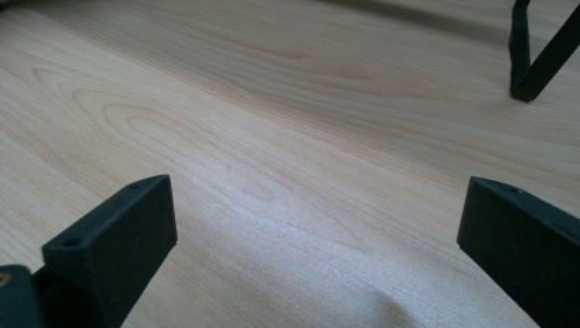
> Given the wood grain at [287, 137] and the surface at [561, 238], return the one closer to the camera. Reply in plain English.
I'd say the surface at [561, 238].
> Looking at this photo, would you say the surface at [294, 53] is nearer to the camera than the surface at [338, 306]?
No.
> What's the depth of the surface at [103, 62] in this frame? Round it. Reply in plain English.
Roughly 0.19 m from the viewpoint.
